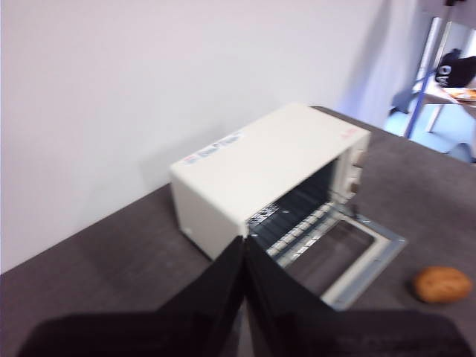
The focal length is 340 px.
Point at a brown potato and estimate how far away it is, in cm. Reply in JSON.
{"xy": [436, 284], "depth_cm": 58.5}
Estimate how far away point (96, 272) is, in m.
0.698
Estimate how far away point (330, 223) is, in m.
0.721
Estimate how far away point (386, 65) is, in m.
1.507
